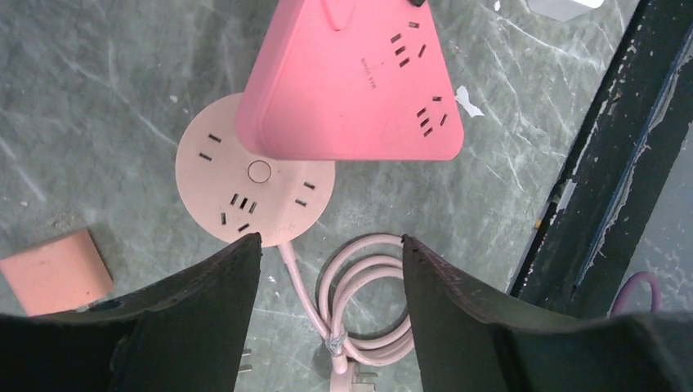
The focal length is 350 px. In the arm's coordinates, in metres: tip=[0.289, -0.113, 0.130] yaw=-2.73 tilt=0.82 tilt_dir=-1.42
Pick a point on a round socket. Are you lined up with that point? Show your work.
Round socket: at (248, 193)
Spot straight below the gripper: (301, 209)
Gap right in the image: about -0.033 m
Gap up in the image: about 0.011 m
Image right, in the arm's axes = (cos(yaw), sin(yaw)) = (cos(-2.73), sin(-2.73)) = (-0.916, -0.400)
Image up, in the arm's axes = (-sin(yaw), cos(yaw)) = (0.400, -0.916)
Move = gap right * image right + gap up * image up = -0.033 * (-0.916, -0.400) + 0.011 * (0.400, -0.916) = (0.035, 0.003) m
Goal = tip + move = (0.289, -0.113) + (0.035, 0.003) = (0.324, -0.110) m
Distance to move = sqrt(0.035^2 + 0.003^2) = 0.035 m
Lined up (within 0.02 m)? 0.035 >= 0.02, so no
